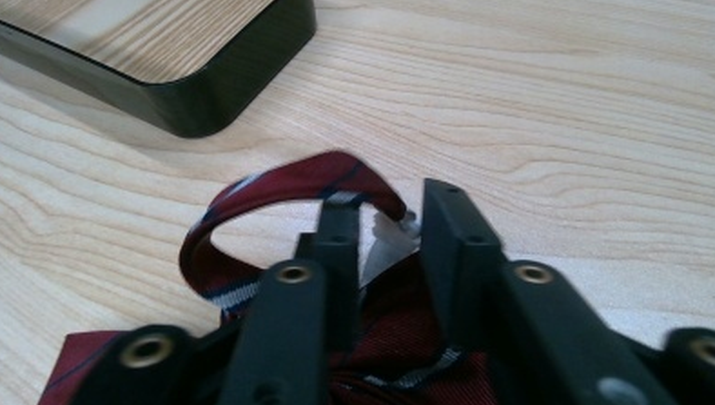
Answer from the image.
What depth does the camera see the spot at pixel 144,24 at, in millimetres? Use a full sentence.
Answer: In this image, the depth of the spot at pixel 144,24 is roughly 198 mm.
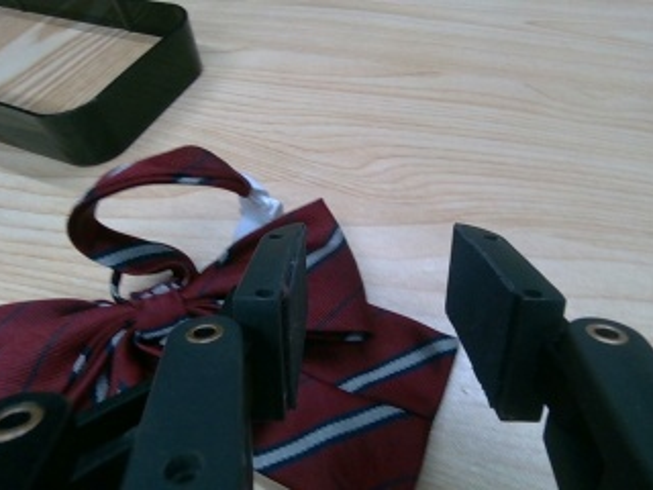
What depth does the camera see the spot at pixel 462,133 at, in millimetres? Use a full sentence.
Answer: In this image, the depth of the spot at pixel 462,133 is roughly 204 mm.
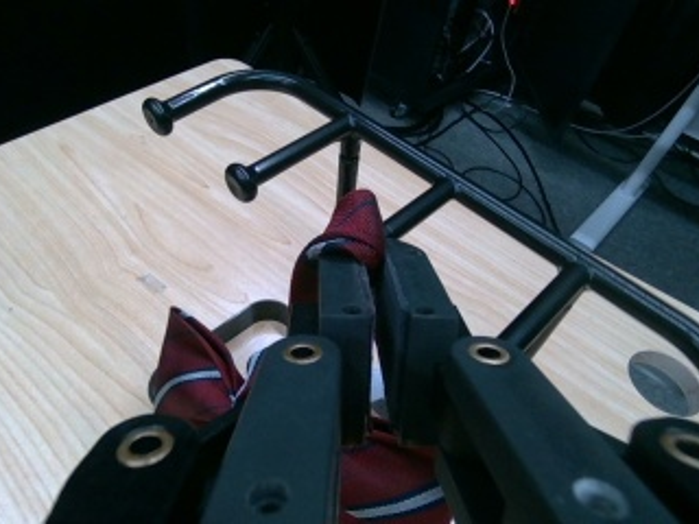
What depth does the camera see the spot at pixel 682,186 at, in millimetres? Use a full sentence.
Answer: In this image, the depth of the spot at pixel 682,186 is roughly 1615 mm.
